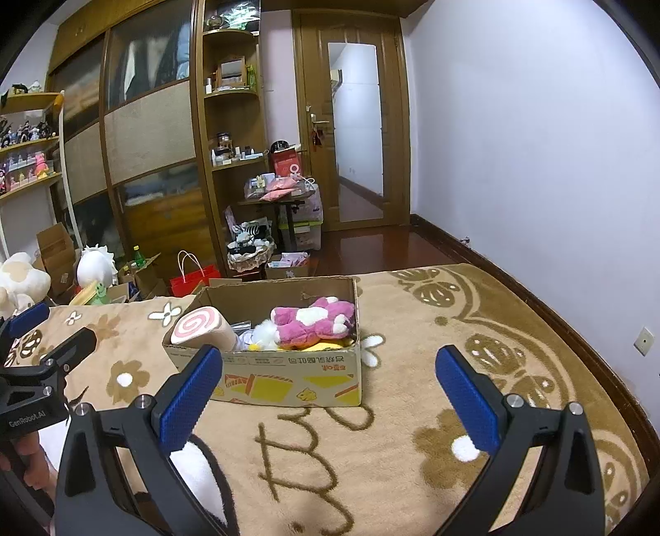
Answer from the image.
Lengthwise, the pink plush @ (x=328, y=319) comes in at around 4.1 inches.
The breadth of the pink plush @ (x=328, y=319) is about 1.9 inches.
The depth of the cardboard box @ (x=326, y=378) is 10.1 inches.
